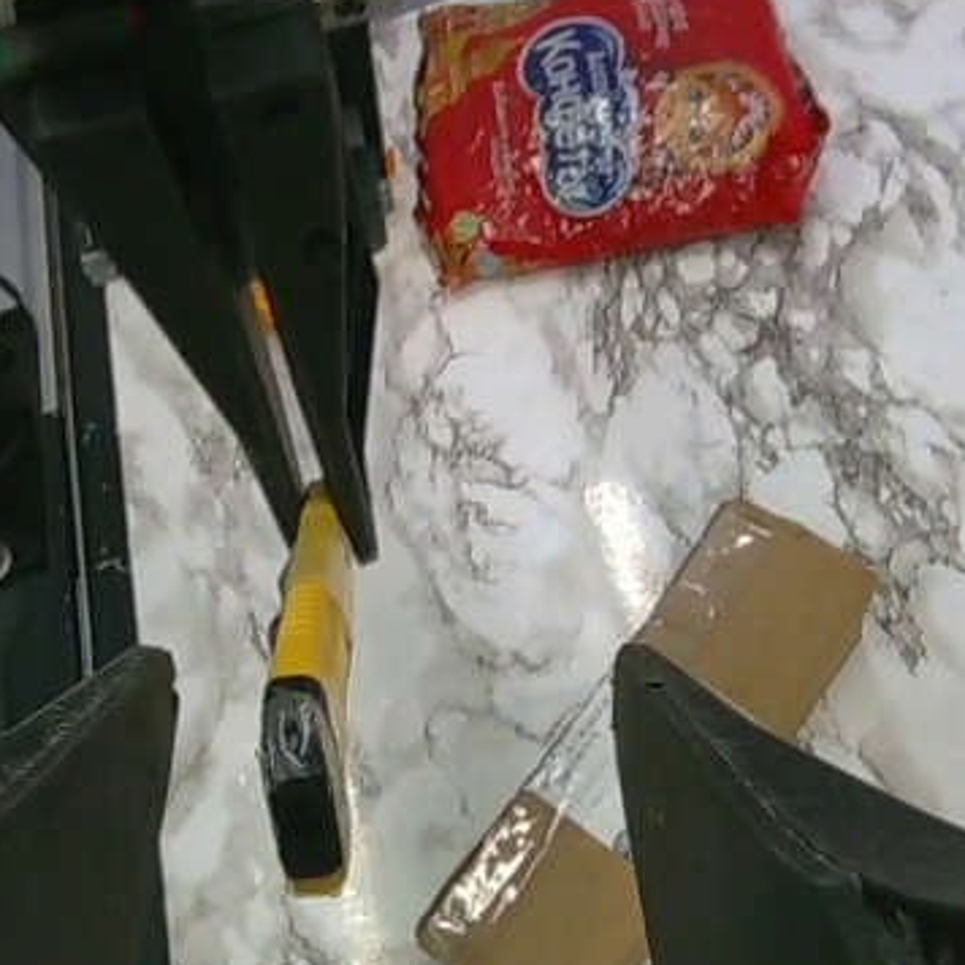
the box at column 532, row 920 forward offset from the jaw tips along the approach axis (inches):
2.7
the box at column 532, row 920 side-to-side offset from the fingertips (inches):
1.7 right
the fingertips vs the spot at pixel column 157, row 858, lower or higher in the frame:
higher
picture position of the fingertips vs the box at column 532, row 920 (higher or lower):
higher
